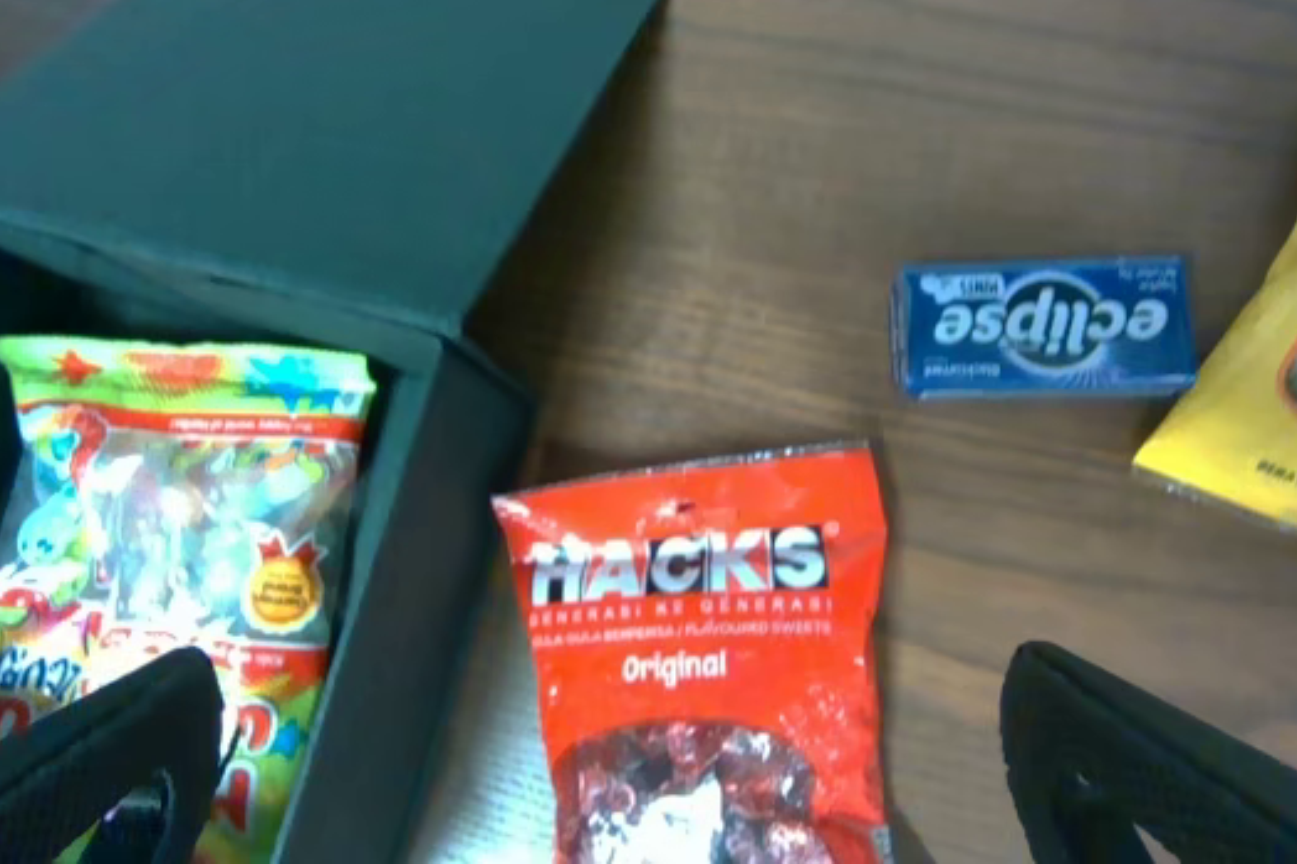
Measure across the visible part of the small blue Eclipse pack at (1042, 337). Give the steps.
Real size ≈ 3.9 cm
Endpoints: (1040, 262), (1044, 395)
Size in pixels = √((1044 - 1040)² + (395 - 262)²) = 133 px
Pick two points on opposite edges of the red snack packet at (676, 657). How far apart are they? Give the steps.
Real size ≈ 9.4 cm
Endpoints: (535, 660), (869, 655)
Size in pixels = √((869 - 535)² + (660 - 655)²) = 334 px
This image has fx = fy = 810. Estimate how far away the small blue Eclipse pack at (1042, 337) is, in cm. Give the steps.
Distance = focal length × real size / size in pixels = 810 × 3.9 / 133 = 23.8 cm
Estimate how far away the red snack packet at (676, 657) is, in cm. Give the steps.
Distance = focal length × real size / size in pixels = 810 × 9.4 / 334 = 22.8 cm
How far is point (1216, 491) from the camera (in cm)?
21.9
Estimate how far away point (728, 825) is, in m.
0.211
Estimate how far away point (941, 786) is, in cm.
22.9
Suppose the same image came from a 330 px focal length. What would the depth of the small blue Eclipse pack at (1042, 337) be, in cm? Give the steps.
Distance = focal length × real size / size in pixels = 330 × 3.9 / 133 = 9.7 cm
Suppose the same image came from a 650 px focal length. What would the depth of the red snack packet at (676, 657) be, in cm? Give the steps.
Distance = focal length × real size / size in pixels = 650 × 9.4 / 334 = 18.3 cm
